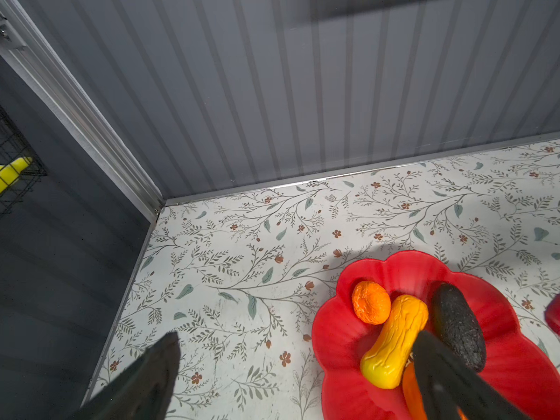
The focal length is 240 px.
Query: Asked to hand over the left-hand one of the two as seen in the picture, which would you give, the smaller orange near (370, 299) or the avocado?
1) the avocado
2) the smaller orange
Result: 2
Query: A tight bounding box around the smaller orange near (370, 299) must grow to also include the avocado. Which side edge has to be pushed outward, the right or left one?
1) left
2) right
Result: 2
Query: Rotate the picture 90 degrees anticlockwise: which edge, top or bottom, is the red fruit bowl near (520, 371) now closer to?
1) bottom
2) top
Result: 2
